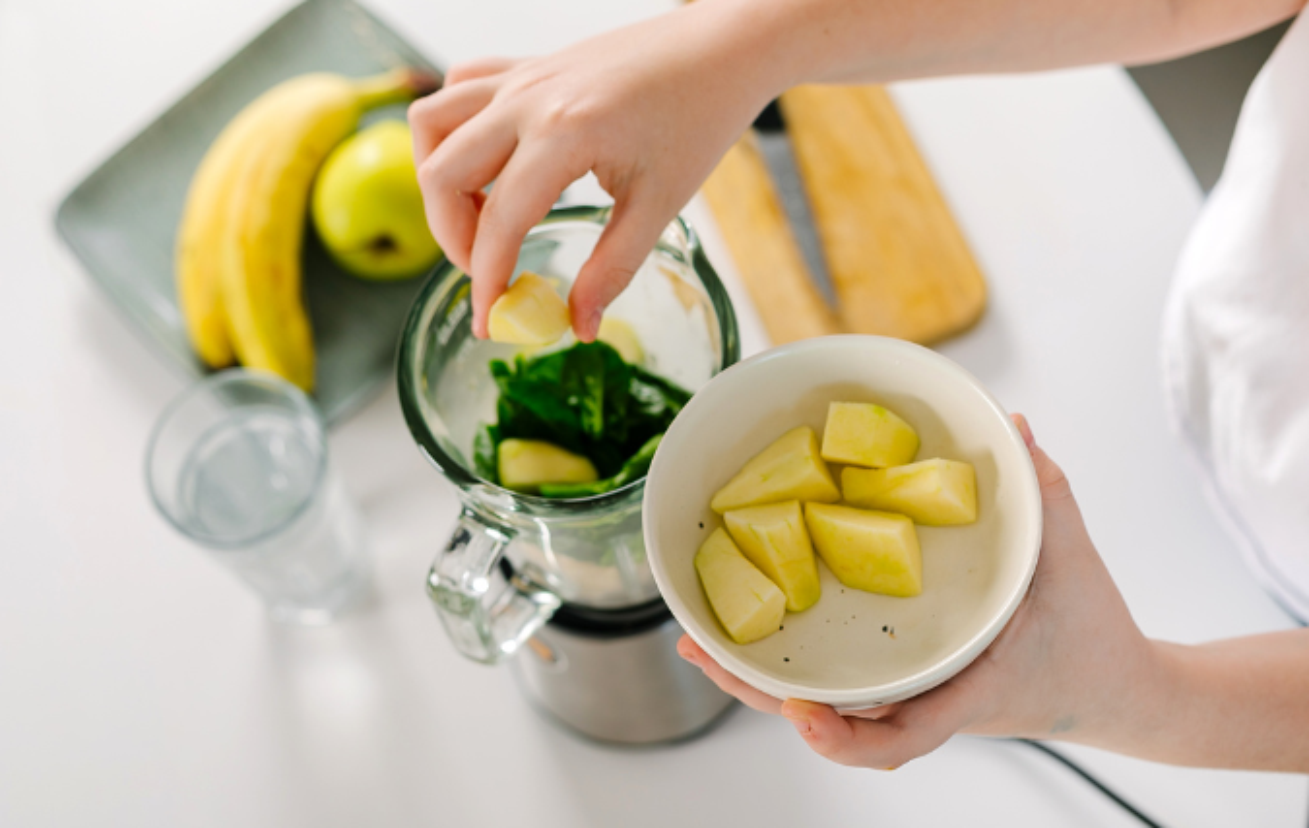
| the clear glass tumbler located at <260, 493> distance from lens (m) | 0.658 |
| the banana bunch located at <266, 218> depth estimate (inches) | 26.8 |
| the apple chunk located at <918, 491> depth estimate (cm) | 42.1 |
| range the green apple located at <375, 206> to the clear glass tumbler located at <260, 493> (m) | 0.160 |
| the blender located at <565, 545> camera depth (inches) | 19.5 |
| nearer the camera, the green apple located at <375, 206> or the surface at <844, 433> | surface at <844, 433> |
